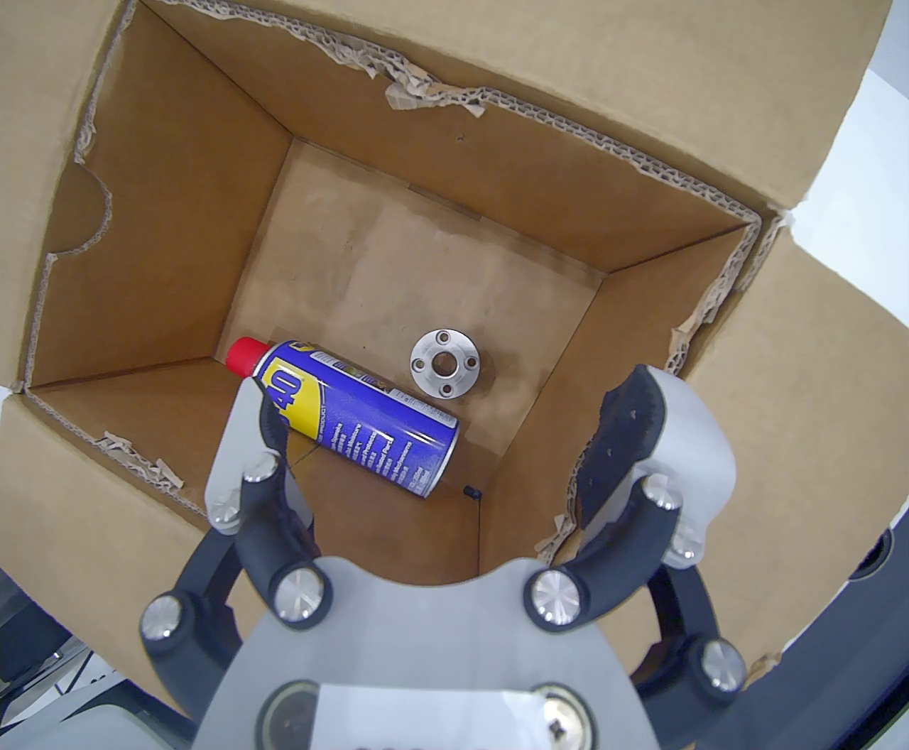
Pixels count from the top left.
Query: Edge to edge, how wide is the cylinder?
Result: Around 6.2 cm.
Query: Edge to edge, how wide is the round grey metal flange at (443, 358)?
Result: Around 5.5 cm.
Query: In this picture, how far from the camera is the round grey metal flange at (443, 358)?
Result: Around 27.0 cm.
